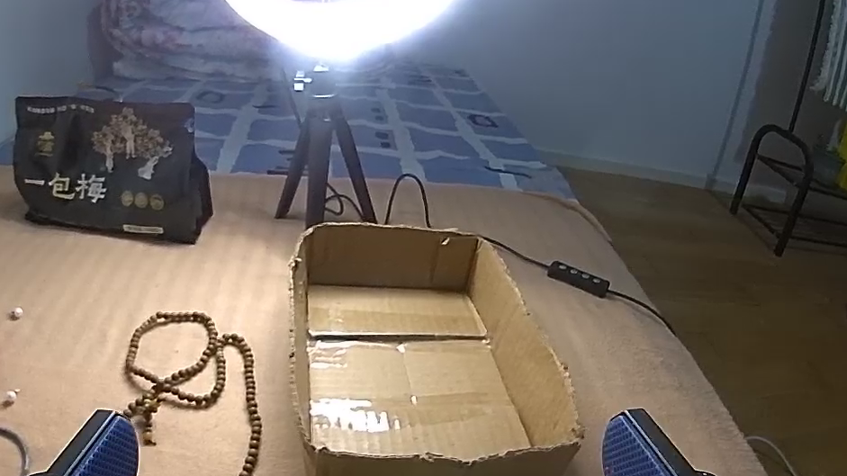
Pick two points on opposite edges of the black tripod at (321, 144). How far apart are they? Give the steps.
True span: about 13.5 cm
Opposite edges: (317, 68), (325, 205)
Apparent span = sqrt((325 - 317)^2 + (205 - 68)^2) = 137 px
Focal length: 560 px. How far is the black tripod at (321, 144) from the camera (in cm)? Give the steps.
Depth = focal length * true span / apparent span = 560 * 13.5 / 137 = 55.2 cm
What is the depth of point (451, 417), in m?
0.383
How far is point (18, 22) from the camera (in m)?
0.822
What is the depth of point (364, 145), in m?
0.930
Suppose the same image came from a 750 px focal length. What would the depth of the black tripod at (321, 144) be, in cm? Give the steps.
Depth = focal length * true span / apparent span = 750 * 13.5 / 137 = 73.9 cm
